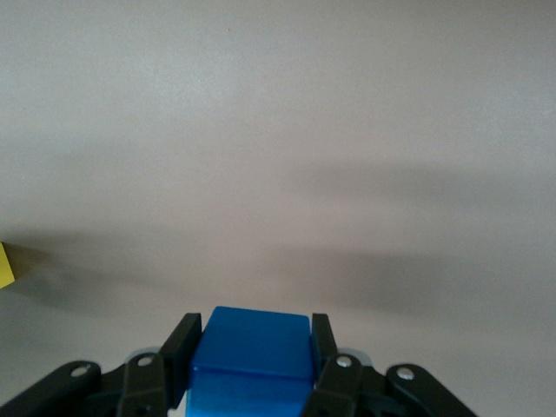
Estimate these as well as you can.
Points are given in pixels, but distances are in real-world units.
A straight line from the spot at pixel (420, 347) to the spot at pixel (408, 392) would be 0.304 m long.
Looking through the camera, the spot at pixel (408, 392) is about 0.098 m away.
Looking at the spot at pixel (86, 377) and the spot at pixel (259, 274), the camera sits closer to the spot at pixel (86, 377).
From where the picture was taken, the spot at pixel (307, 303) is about 0.362 m away.
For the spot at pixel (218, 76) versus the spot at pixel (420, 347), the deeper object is the spot at pixel (420, 347).
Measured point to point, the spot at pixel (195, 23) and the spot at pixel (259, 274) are 0.251 m apart.
